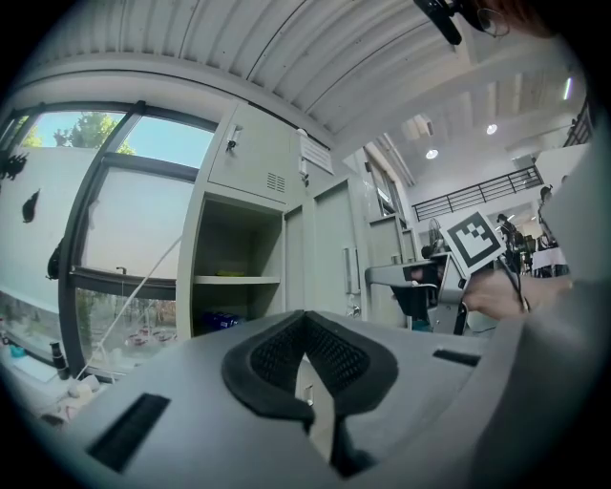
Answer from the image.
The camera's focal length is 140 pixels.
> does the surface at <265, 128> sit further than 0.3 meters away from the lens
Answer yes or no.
yes
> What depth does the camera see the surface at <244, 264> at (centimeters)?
67.8 centimeters
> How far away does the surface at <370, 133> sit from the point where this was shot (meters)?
1.336 meters
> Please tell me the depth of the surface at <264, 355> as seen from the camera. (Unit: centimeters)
6.1 centimeters
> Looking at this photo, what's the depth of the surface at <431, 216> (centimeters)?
452.5 centimeters
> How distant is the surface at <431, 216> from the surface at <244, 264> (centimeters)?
659.9 centimeters
